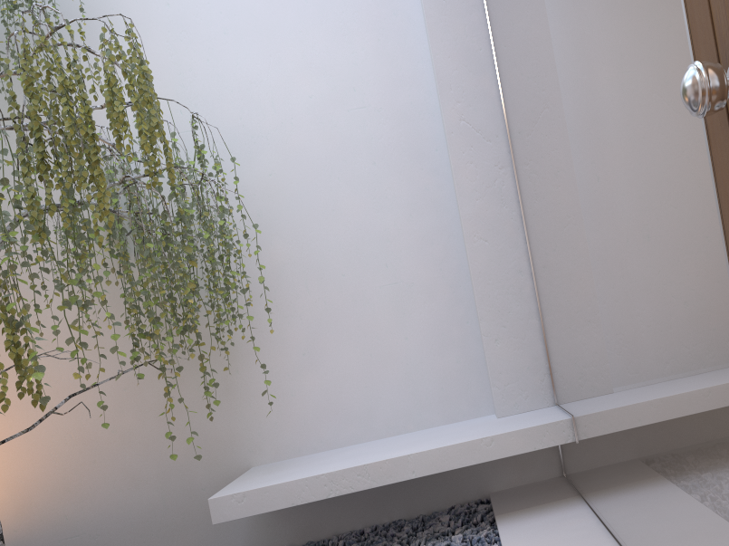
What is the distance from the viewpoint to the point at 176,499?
3.92 metres

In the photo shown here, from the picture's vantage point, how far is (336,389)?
3.88 m

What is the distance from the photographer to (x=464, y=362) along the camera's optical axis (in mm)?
3831

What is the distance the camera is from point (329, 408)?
12.7ft

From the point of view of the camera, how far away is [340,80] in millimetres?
3991

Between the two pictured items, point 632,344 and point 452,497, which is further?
point 452,497

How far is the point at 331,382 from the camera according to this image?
12.8 ft

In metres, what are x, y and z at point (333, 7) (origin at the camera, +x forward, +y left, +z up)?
(4.02, 0.15, 1.29)

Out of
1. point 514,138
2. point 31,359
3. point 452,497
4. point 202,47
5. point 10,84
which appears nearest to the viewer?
point 31,359

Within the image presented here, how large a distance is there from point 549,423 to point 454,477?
2.80 ft

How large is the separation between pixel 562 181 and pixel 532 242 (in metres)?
1.07

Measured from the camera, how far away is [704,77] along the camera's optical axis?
914mm

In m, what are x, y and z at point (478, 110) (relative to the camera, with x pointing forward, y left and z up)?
(3.72, -0.52, 0.79)

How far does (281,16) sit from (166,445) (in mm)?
2097

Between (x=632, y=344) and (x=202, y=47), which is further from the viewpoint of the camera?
(x=202, y=47)

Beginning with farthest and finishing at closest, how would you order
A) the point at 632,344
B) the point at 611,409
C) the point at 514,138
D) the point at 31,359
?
the point at 514,138
the point at 31,359
the point at 611,409
the point at 632,344

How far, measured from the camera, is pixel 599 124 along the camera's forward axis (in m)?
1.80

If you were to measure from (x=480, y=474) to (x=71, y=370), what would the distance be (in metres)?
1.93

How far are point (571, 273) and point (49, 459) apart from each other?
8.69 ft

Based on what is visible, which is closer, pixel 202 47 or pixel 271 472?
pixel 271 472

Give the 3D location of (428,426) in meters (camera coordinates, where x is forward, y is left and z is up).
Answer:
(3.83, -0.32, -0.76)

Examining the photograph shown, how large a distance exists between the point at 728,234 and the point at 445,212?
2.86 meters

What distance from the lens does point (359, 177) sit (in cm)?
395
